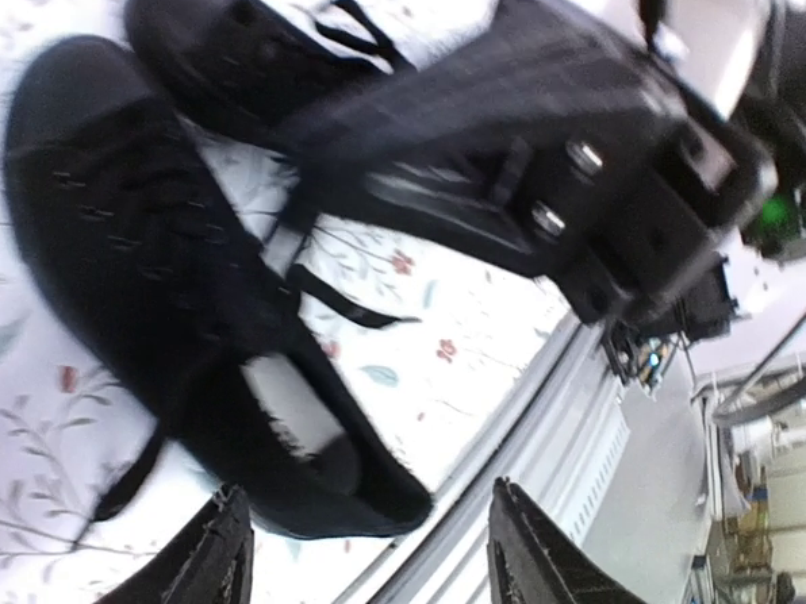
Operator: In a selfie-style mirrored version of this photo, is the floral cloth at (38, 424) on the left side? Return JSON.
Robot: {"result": "no"}
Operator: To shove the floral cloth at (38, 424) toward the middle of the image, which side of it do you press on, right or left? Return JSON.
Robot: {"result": "left"}
